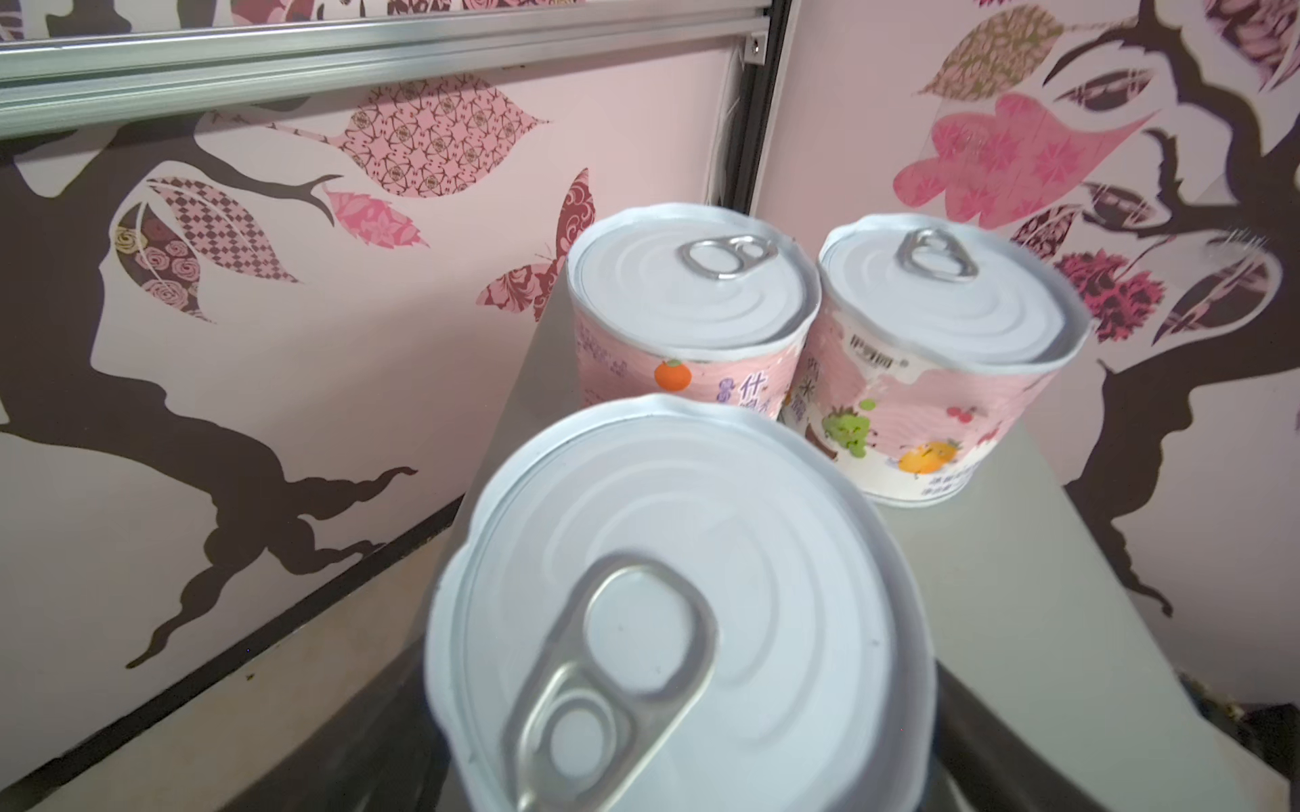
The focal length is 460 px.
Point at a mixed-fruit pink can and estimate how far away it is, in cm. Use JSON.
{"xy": [943, 317], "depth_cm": 12.8}
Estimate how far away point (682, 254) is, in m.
0.141
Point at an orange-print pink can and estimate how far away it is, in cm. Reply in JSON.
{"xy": [692, 295], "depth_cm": 12.8}
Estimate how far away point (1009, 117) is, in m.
0.409
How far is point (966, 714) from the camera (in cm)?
6.6
